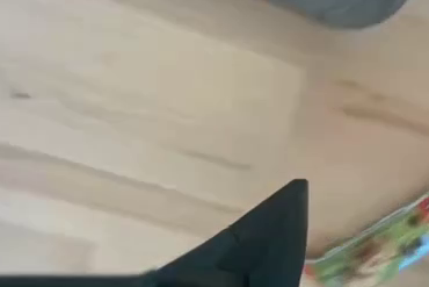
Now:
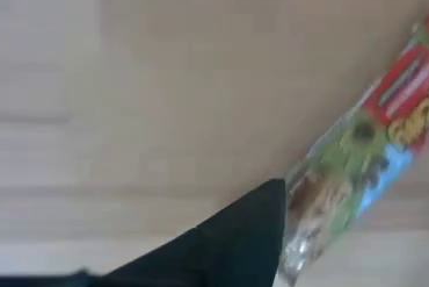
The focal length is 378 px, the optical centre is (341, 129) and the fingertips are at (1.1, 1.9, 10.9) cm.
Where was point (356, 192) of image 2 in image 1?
[400, 257]
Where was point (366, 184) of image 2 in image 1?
[406, 254]
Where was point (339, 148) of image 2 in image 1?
[399, 226]
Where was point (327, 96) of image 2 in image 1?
[394, 194]
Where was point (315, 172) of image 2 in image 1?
[381, 237]
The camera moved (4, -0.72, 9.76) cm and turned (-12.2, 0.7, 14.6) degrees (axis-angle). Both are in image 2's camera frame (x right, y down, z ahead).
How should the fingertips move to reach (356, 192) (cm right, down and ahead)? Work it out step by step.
Same point in image 1: (400, 257)
Lens distortion: small
Without the rotation = (400, 257) rotated by (12.2, -0.7, -14.6) degrees = (412, 156)
Shift in x = 412 − 356 = 56 px
Pixels from centre = 412 − 341 = 71 px
Depth = (focal length × move right − pixels from centre × move ahead) / shift = (378 × 4 − 71 × 9.76) / 56 = (1512 − 692.96) / 56 = 819.04 / 56 = 14.6 cm
Right of the camera = (x − centre x) × depth / focal length = (356 − 341) × 14.6 / 378 = 0.6 cm
Down from the camera = (y − centre y) × depth / focal length = (192 − 129) × 14.6 / 378 = 2.4 cm
From the fingertips = (right, down, depth) − fingertips = (0.6, 2.4, 14.6) − (1.1, 1.9, 10.9) = (-0.5, 0.5, 3.7) cm
If I closed now, would that point be between the fingertips? no
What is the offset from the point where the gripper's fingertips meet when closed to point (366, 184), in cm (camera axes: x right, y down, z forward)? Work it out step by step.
Same point in image 1: (406, 254)
Lens distortion: small
Without the rotation = (406, 254) rotated by (12.2, -0.7, -14.6) degrees = (417, 151)
Shift in x = 417 − 366 = 51 px
Pixels from centre = 417 − 341 = 76 px
Depth = (focal length × move right − pixels from centre × move ahead) / shift = (378 × 4 − 76 × 9.76) / 51 = (1512 − 741.76) / 51 = 770.24 / 51 = 15.1 cm
Right of the camera = (x − centre x) × depth / focal length = (366 − 341) × 15.1 / 378 = 1.0 cm
Down from the camera = (y − centre y) × depth / focal length = (184 − 129) × 15.1 / 378 = 2.2 cm
From the fingertips = (right, down, depth) − fingertips = (1.0, 2.2, 15.1) − (1.1, 1.9, 10.9) = (-0.1, 0.3, 4.2) cm
If I closed now, would that point be between the fingertips? no
